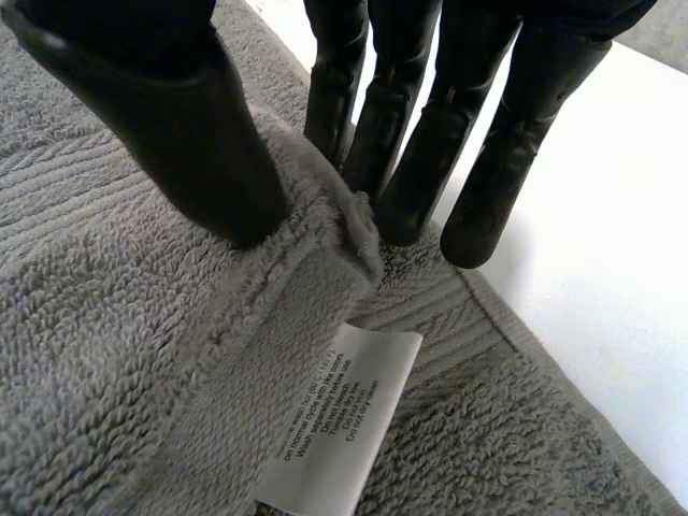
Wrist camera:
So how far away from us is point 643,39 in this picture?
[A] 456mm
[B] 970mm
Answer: [A]
